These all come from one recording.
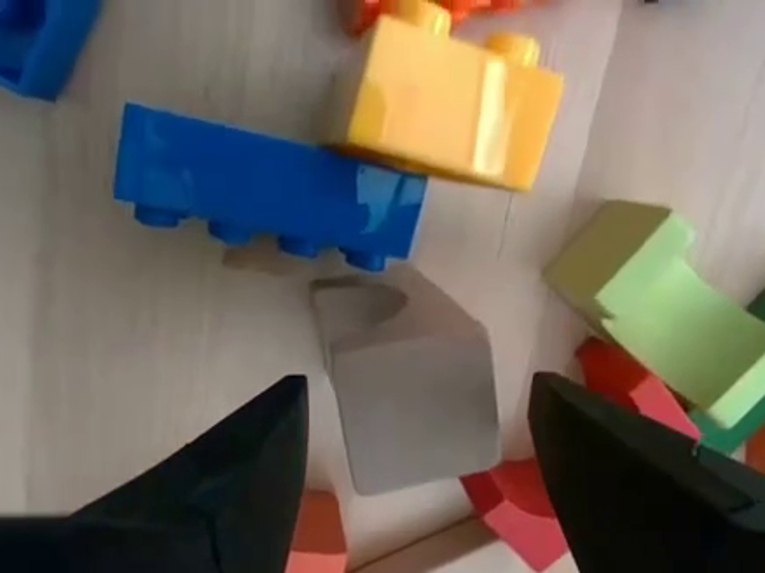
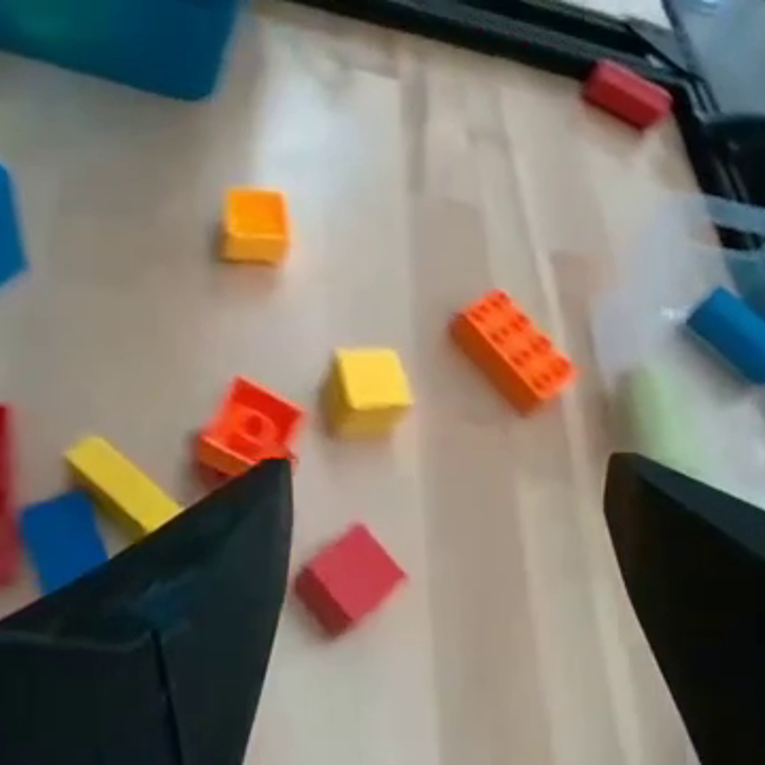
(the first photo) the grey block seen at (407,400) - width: 3 cm
